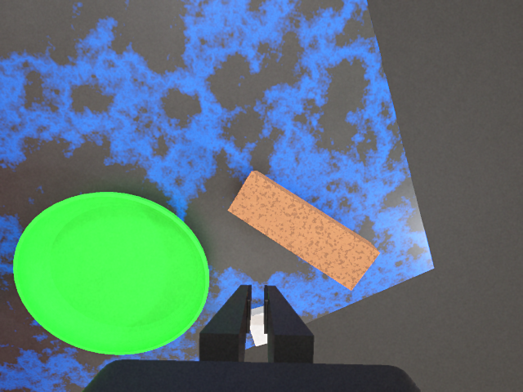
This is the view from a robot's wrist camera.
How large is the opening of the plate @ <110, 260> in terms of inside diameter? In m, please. 0.254
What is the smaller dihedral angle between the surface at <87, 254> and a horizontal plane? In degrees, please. 0
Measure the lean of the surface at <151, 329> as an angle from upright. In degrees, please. 57
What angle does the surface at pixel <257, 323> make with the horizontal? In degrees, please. 0
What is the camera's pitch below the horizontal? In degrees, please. 73
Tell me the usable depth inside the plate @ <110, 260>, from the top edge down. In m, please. 0.029
